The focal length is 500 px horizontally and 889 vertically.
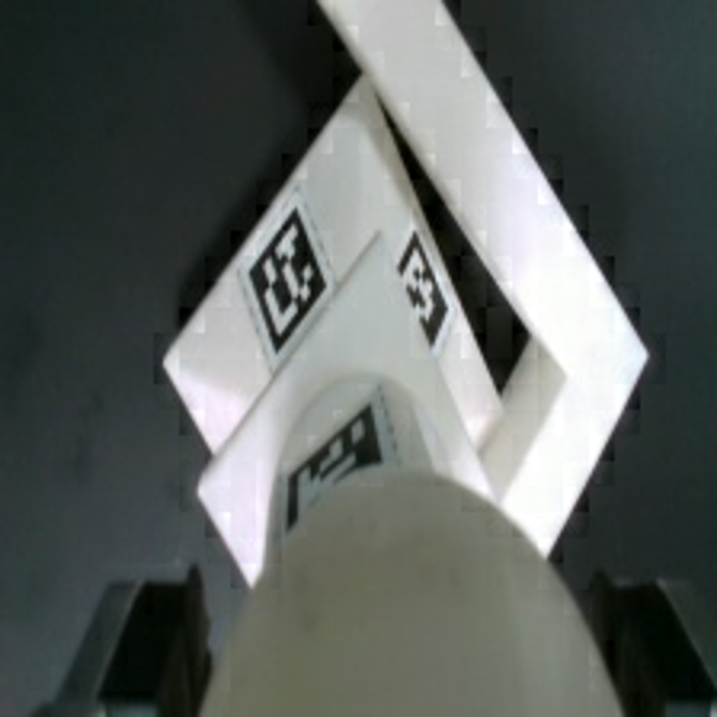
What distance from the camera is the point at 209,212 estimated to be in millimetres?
170

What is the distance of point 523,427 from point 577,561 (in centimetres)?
6.0

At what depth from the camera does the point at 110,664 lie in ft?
0.24

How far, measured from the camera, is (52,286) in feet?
0.56

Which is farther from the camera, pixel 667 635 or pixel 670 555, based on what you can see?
pixel 670 555

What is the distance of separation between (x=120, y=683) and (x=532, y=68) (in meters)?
0.16

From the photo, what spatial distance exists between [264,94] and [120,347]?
70 mm

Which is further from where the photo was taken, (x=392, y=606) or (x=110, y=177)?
(x=110, y=177)

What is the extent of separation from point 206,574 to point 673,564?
187 mm

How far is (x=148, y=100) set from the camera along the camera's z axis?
163mm

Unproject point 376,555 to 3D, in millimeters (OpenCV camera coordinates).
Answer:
(2, 15, 66)

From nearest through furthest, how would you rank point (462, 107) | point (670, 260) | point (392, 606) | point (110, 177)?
point (392, 606) → point (462, 107) → point (110, 177) → point (670, 260)

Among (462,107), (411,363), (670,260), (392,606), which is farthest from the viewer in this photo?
(670,260)

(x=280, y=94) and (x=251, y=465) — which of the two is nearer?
(x=251, y=465)

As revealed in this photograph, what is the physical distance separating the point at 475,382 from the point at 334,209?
5.8cm

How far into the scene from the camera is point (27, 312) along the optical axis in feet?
0.56

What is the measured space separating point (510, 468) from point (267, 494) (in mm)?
84

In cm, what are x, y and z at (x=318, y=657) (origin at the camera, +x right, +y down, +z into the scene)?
(-0.5, 2.1, 6.2)

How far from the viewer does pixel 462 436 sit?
0.398 feet

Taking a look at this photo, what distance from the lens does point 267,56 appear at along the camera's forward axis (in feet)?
0.54

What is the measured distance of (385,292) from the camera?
0.377ft

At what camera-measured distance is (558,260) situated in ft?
0.50

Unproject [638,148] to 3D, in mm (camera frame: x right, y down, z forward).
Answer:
(98, -41, 181)
